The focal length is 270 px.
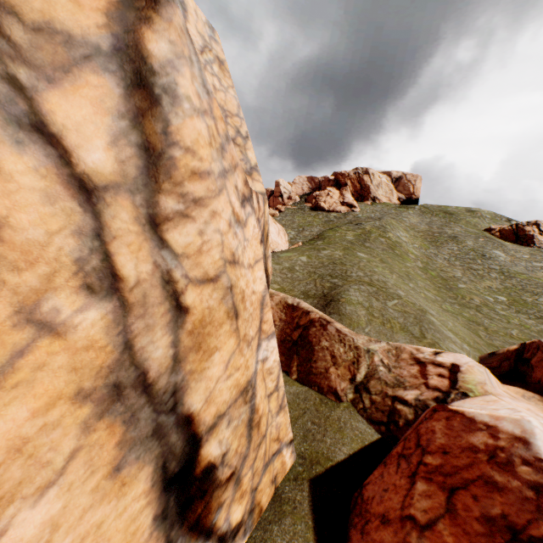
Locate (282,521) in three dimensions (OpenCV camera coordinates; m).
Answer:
(0.28, 6.58, 7.15)

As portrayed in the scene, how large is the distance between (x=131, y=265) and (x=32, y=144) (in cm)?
146

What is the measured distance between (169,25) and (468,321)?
25.4 m

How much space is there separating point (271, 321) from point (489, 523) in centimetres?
570

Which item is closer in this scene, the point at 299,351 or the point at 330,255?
the point at 299,351

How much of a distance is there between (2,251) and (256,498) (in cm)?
808

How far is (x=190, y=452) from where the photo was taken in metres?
4.62

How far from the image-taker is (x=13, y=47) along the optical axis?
2.44 metres

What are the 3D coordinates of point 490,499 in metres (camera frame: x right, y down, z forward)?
(4.24, 4.40, 5.25)

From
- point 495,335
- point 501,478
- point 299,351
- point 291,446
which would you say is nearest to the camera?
point 501,478

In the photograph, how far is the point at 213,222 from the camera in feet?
15.0

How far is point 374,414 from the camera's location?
10242 mm

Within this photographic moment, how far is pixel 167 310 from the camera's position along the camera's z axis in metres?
3.80

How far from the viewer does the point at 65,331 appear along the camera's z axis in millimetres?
2689

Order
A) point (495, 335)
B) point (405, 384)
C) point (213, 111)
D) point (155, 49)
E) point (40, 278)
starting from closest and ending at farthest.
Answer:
1. point (40, 278)
2. point (155, 49)
3. point (213, 111)
4. point (405, 384)
5. point (495, 335)

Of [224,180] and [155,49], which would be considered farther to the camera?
[224,180]

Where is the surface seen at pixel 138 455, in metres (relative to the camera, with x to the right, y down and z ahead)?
(-1.79, 2.48, 3.67)

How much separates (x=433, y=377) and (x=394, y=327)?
5.63 metres

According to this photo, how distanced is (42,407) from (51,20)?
3.74 m

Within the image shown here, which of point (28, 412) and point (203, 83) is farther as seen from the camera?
point (203, 83)

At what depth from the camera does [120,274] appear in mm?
3182

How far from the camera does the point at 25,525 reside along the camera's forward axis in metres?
2.59

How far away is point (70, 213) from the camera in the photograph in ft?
8.99
